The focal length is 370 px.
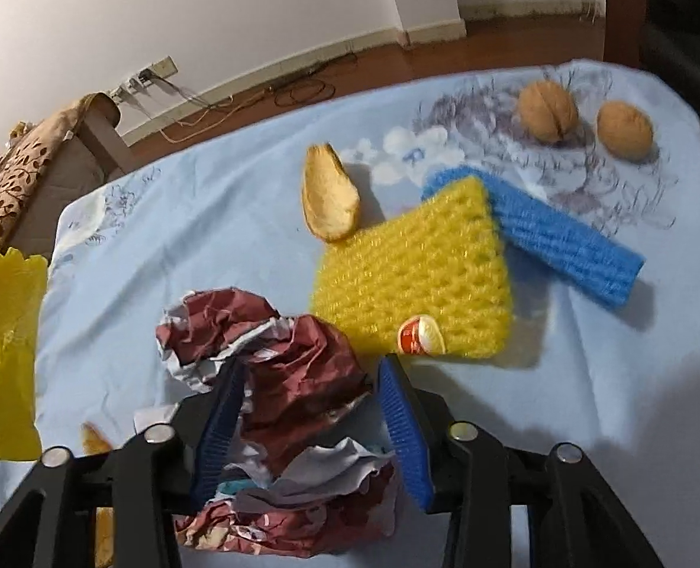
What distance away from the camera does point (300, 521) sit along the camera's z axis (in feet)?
0.327

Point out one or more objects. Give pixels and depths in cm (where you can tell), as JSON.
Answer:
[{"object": "crumpled wrappers", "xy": [292, 380], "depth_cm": 11.3}, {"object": "yellow foam net", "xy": [418, 281]}]

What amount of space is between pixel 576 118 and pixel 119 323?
29.1 centimetres

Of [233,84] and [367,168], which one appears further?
[233,84]

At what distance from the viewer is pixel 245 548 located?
9.9 centimetres

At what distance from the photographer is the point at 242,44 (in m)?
1.292

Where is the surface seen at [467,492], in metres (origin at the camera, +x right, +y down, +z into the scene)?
(0.024, 0.041, 0.061)

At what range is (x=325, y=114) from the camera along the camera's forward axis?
0.724ft

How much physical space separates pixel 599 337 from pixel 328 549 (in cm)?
12.6

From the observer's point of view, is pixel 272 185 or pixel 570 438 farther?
pixel 272 185

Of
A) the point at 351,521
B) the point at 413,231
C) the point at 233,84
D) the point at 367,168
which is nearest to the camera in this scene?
the point at 351,521

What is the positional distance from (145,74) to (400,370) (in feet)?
5.794

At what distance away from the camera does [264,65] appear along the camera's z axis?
139.8 centimetres

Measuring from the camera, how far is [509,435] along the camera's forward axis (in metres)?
0.113

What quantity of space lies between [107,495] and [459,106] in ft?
0.796

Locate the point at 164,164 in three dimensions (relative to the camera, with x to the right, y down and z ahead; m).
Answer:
(-0.144, -0.095, 0.248)

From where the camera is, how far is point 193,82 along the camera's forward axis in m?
1.379

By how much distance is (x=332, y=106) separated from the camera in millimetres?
221
